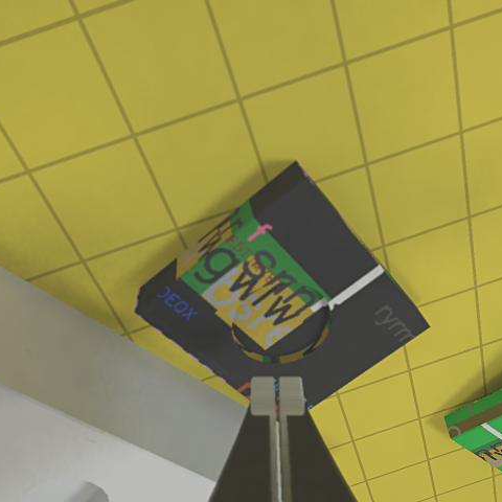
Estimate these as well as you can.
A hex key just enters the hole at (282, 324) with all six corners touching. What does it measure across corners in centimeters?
2.8
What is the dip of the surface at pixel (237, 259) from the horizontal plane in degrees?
0
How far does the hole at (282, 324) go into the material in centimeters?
0.3
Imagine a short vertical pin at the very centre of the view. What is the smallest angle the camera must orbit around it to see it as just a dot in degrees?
30
